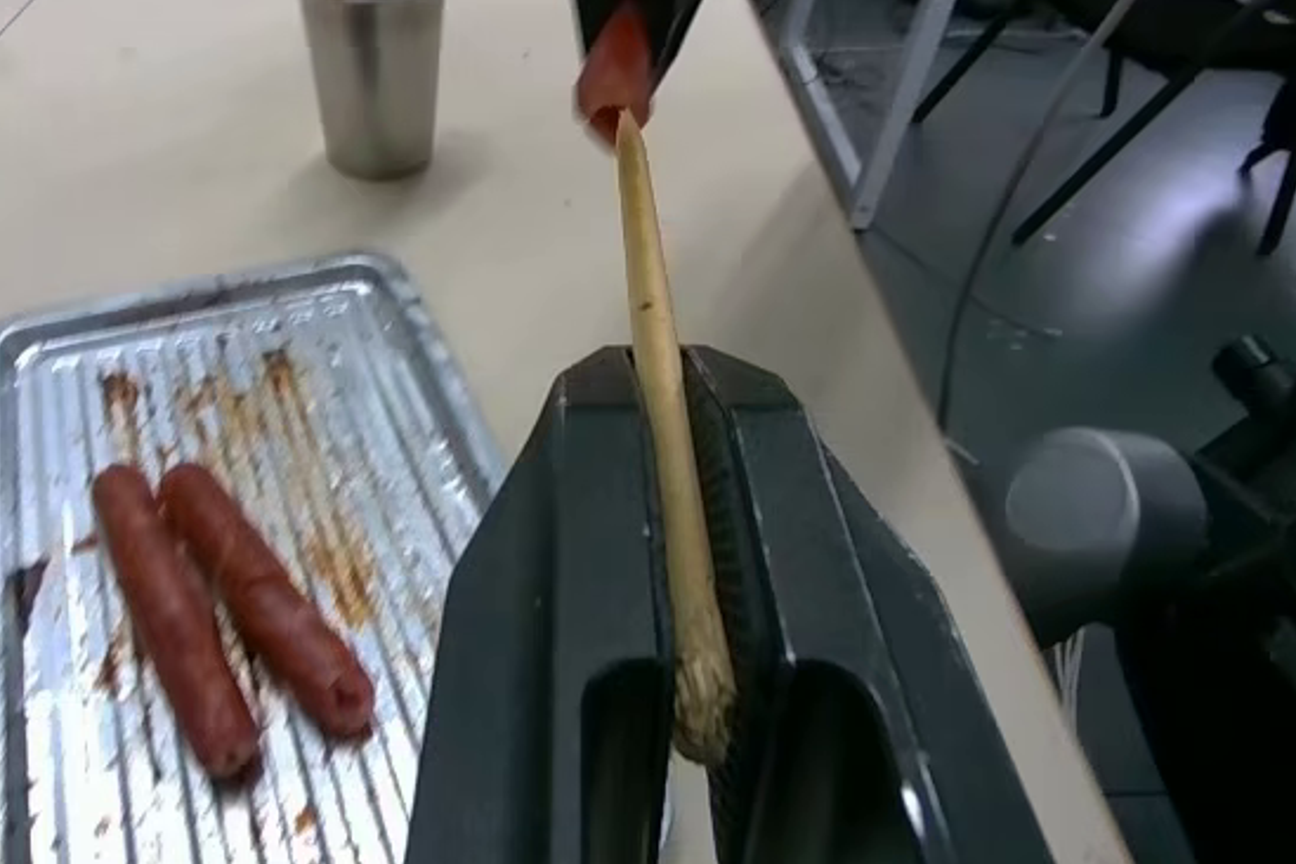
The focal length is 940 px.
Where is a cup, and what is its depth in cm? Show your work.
Location: (378, 34)
Endpoints: (312, 60), (437, 60)
Apparent size = 437 - 312 = 125 px
True size ≈ 5.0 cm
Distance from the camera = focal length * true size / apparent size = 940 * 5.0 / 125 = 37.6 cm
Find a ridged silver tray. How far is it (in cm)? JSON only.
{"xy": [303, 381], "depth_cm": 30.1}
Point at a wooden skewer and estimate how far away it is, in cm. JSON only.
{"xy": [702, 659], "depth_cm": 6.4}
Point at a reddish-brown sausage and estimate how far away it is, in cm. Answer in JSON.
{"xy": [168, 596], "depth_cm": 22.9}
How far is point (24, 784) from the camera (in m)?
0.201
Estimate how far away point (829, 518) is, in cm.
6.7
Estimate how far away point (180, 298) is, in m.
0.321
